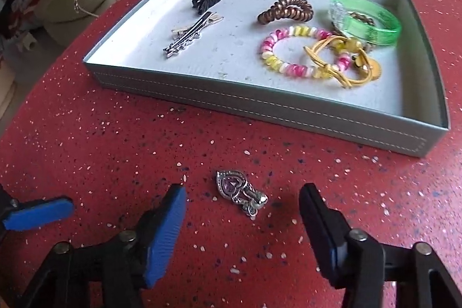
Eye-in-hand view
Can you measure the small silver filigree heart-shaped pendant @ [240, 191] to the shallow grey stitched rectangular tray @ [248, 98] (meters)? Round it. 0.06 m
How much does the small silver filigree heart-shaped pendant @ [240, 191] measure along its longest side (meters)? Round it. Looks like 0.03 m.
